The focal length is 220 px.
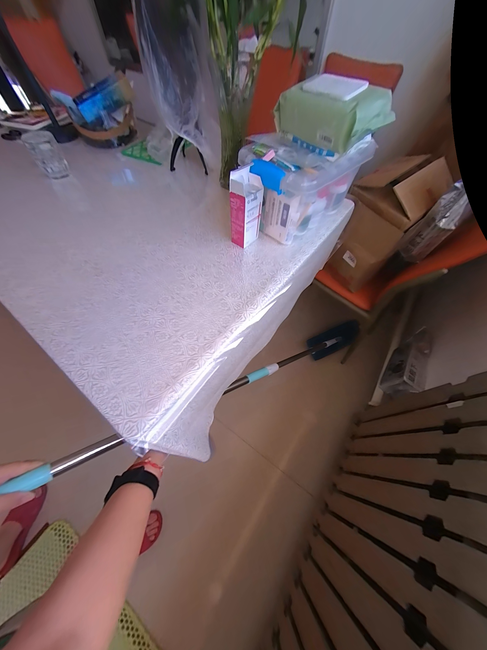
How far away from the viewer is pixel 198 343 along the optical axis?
0.38 m

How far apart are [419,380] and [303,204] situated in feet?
2.61

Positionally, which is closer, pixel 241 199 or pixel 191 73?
pixel 241 199

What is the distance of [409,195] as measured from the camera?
605mm

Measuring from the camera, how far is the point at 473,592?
26.3cm

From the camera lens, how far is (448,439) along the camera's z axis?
41.4 cm

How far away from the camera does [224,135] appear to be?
553mm

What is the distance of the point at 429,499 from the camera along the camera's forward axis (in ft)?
1.24

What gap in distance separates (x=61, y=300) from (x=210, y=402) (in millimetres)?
374

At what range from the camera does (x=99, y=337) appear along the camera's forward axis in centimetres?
38.3

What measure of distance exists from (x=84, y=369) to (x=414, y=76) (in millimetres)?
1739

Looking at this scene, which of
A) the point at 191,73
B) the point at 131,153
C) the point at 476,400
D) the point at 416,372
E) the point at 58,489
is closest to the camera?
the point at 476,400

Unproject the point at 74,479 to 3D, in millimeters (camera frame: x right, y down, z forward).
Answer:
(-946, 867, 1214)

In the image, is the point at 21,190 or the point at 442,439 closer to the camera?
the point at 442,439

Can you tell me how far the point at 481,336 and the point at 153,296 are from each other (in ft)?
3.45

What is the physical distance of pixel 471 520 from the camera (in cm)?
30.7

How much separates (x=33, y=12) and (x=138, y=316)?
6.706 feet

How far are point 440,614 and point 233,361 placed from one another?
0.45m

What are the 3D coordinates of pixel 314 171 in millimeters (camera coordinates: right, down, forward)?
(136, -293, 414)

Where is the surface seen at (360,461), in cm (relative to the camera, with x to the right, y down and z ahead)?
(35.2, 41.0, 65.0)

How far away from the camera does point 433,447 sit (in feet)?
1.42

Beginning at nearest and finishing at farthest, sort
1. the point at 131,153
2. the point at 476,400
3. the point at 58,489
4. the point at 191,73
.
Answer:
the point at 476,400 < the point at 191,73 < the point at 131,153 < the point at 58,489

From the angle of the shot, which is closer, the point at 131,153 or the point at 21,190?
the point at 21,190
